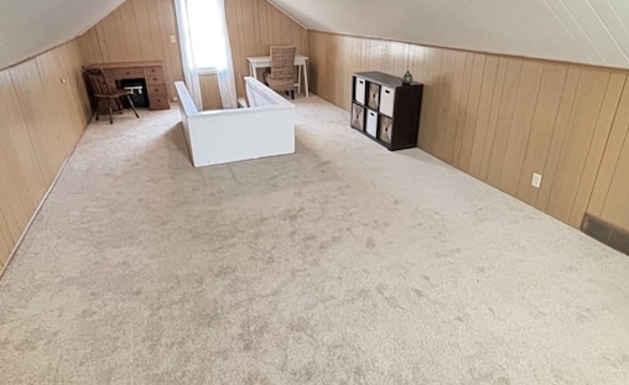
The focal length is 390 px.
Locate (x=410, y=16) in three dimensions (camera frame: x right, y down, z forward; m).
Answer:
(0.90, -1.68, 3.81)

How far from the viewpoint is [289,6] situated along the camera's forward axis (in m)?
6.56

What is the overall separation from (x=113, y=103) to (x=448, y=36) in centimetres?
509

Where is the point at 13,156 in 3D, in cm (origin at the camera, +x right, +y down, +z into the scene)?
(-229, -27, 277)

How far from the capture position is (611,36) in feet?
7.59

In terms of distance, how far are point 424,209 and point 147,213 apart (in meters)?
2.25

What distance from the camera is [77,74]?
5433 mm

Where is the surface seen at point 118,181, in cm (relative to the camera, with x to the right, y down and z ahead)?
(-195, -11, 370)

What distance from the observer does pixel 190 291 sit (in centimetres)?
223

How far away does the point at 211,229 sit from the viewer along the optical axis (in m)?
2.88

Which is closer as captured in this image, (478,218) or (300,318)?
(300,318)

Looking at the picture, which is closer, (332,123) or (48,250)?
(48,250)

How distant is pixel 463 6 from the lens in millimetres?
3044

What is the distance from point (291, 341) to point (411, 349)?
0.58 meters

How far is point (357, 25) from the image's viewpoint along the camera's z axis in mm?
5127

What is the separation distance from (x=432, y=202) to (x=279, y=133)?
5.95 ft

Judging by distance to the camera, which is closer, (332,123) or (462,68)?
(462,68)

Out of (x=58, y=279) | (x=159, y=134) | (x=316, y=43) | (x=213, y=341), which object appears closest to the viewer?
(x=213, y=341)

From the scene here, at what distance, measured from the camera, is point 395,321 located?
2049 millimetres

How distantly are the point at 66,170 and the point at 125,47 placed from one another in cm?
342

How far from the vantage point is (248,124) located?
4.07 m

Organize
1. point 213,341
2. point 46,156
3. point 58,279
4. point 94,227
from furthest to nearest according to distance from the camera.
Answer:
1. point 46,156
2. point 94,227
3. point 58,279
4. point 213,341

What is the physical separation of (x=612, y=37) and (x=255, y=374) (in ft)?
8.62
